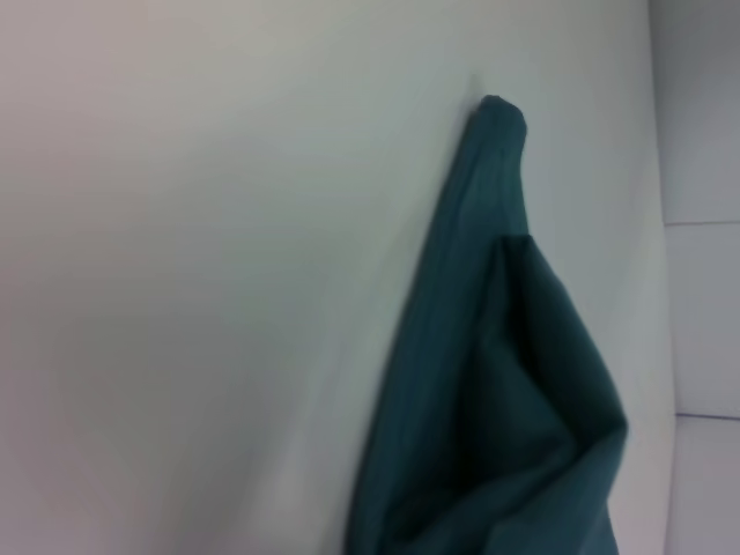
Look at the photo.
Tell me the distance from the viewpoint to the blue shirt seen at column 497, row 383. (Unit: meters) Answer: 0.243m.
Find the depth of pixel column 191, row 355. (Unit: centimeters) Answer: 13.0cm.
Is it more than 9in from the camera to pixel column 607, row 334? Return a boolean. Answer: True
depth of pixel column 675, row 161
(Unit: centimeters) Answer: 92.3cm.
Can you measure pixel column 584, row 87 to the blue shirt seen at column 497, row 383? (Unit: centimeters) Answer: 30.4cm.
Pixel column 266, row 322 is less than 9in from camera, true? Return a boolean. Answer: True
